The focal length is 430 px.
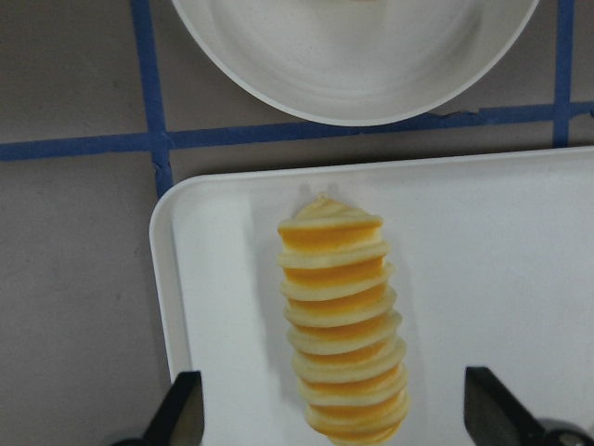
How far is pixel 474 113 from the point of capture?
0.834 ft

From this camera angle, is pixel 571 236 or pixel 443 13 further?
pixel 571 236

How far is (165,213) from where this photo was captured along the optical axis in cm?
24.8

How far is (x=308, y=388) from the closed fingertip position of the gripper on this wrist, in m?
0.10

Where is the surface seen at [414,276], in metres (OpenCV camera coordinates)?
(0.071, 0.036, 0.273)

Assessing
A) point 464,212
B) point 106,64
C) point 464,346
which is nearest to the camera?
point 106,64

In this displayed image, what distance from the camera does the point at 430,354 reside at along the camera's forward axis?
28.7cm

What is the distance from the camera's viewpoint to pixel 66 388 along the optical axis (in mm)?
276

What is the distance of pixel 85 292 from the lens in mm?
263

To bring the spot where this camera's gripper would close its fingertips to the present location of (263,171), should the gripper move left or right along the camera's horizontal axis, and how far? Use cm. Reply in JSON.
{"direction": "left", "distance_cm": 3.3}

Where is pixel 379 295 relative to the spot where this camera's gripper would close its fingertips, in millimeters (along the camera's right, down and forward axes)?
(31, -18, 77)

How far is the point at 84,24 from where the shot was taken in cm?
22.9

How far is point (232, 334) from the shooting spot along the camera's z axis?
274mm

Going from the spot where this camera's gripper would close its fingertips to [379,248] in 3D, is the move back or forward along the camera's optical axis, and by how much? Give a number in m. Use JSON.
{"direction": "forward", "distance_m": 0.073}

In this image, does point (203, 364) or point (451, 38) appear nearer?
point (451, 38)

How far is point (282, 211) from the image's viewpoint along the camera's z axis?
10.16 inches

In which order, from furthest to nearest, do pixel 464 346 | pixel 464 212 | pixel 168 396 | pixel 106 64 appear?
1. pixel 464 346
2. pixel 464 212
3. pixel 106 64
4. pixel 168 396

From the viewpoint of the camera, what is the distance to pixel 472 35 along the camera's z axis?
0.23 meters

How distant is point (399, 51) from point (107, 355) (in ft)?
0.84

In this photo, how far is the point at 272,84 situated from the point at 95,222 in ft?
0.43

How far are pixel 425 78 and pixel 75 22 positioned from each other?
19.1 centimetres

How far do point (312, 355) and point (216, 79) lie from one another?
6.50 inches

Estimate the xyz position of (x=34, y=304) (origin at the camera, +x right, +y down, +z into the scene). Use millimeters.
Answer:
(-164, 52, 262)

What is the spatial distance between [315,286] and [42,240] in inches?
6.47

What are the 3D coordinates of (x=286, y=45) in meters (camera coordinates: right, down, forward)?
(-0.009, -0.095, 0.234)

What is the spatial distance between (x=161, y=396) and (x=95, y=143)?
0.17 meters
